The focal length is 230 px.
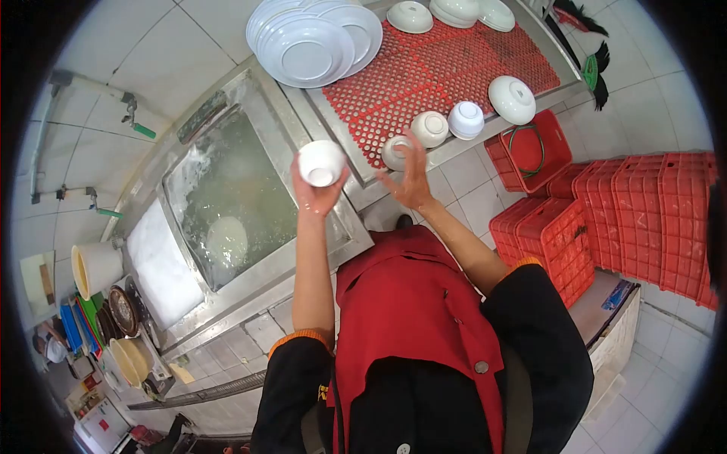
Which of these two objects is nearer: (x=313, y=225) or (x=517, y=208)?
(x=313, y=225)

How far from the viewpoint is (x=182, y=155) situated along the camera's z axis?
1.799 feet

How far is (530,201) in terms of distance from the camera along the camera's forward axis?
1.243 m

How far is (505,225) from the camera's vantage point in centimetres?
126.8

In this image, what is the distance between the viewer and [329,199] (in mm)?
461

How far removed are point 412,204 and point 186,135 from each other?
2.209 feet

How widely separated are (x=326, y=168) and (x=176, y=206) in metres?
0.588

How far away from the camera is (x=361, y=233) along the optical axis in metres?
0.581

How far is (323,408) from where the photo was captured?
0.669ft

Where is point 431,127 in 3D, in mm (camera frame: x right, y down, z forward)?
(148, -257, 493)

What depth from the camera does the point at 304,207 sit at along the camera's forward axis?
43.8 centimetres

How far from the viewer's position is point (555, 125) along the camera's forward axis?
43.42 inches

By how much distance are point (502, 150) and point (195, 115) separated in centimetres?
150.8

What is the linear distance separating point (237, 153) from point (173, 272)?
1.572 ft

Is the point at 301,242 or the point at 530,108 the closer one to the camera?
the point at 301,242

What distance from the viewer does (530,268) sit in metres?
0.323

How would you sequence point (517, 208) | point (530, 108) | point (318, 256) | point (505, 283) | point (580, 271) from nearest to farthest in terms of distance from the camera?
point (505, 283), point (318, 256), point (530, 108), point (580, 271), point (517, 208)

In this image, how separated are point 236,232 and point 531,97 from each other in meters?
0.979

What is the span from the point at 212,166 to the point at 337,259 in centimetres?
48.1

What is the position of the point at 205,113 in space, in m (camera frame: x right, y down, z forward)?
(-0.470, -0.353, 0.477)

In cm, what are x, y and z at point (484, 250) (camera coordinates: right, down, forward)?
(22.8, 2.9, 42.2)

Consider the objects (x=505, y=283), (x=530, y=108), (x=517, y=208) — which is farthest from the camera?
(x=517, y=208)

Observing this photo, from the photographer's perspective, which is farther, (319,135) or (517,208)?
(517,208)
